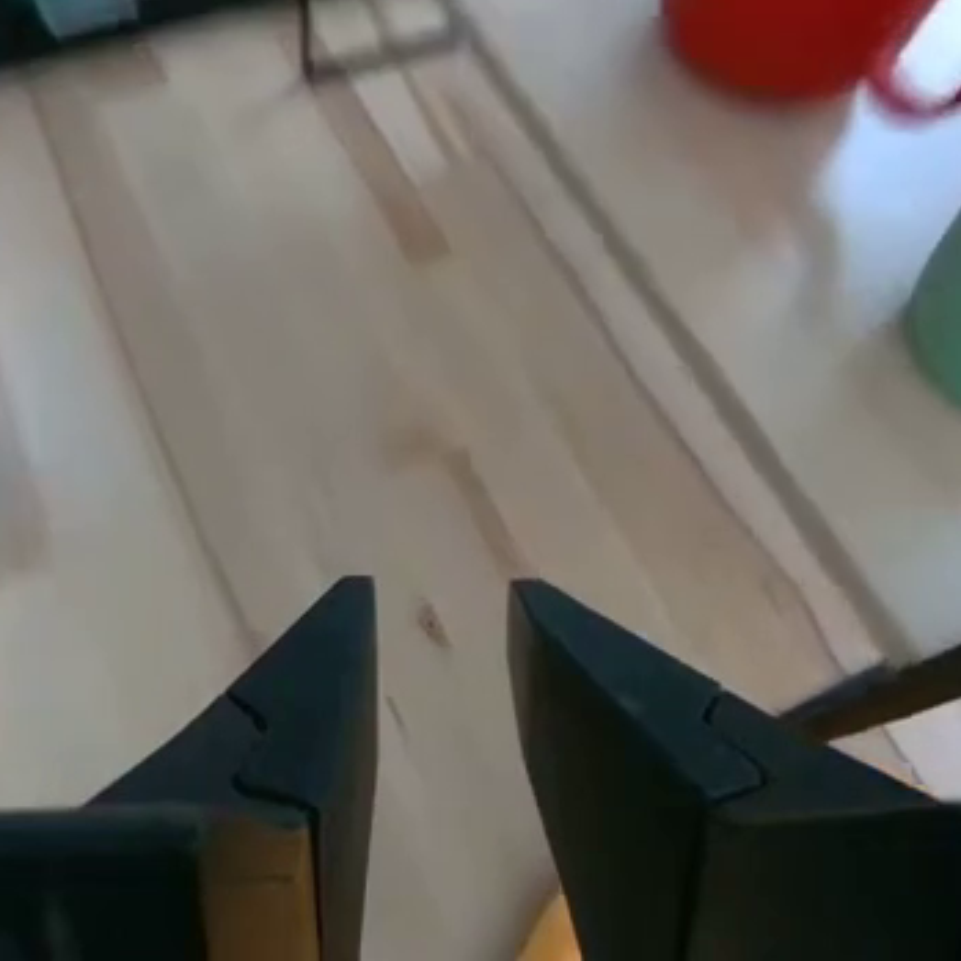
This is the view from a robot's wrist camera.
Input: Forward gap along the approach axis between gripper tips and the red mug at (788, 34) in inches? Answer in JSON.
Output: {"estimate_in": 7.8}
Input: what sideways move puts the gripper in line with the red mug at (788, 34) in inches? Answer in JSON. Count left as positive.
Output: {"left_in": -4.4}
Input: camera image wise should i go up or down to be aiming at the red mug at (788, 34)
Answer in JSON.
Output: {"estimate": "up"}
